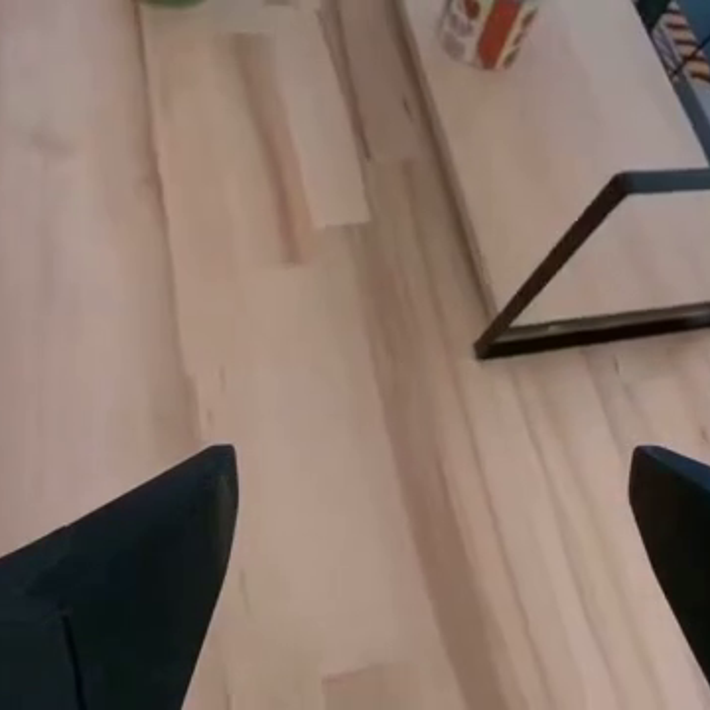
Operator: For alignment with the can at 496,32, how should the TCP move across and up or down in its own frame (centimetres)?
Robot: The gripper should go 6.5 centimetres to the right and 11.1 centimetres up.
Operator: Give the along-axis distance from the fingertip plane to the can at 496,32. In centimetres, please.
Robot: Still 38.2 centimetres.
